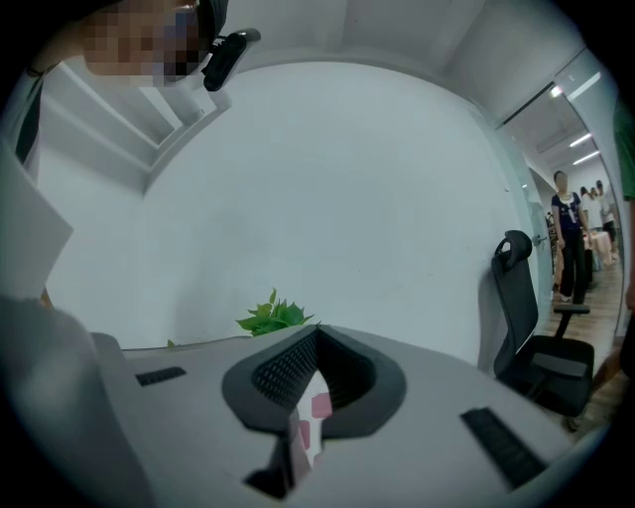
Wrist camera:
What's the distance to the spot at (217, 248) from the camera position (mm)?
Around 469 mm.

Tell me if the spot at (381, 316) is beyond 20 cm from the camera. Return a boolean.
True

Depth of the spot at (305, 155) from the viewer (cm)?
Around 52.4 cm.

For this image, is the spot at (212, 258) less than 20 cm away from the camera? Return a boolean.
False

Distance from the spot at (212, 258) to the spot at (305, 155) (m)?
Around 0.516 m.

